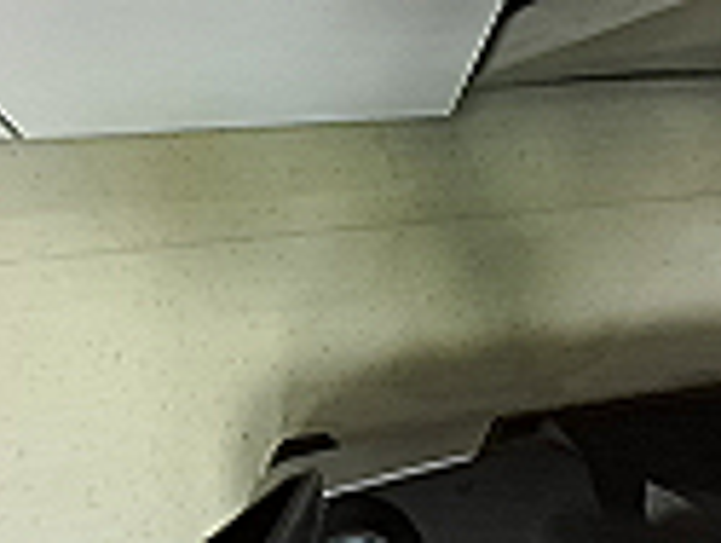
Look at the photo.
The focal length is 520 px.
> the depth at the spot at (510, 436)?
38.9 centimeters
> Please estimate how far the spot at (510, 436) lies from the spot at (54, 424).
50.5 centimeters
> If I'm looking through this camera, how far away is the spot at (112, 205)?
66.6 centimeters
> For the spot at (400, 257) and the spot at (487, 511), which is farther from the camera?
the spot at (400, 257)
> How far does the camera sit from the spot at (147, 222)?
66.6 centimeters
